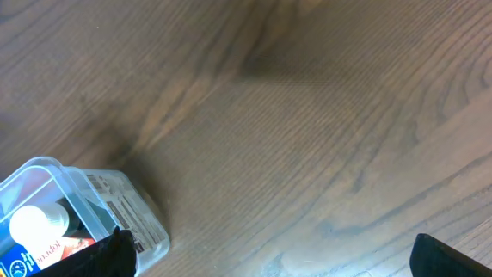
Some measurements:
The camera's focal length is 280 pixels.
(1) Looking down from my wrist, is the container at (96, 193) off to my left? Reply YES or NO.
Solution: YES.
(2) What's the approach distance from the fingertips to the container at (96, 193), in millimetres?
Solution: 126 mm.
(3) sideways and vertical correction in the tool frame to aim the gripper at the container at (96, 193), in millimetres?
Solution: Left 150 mm; down 58 mm.
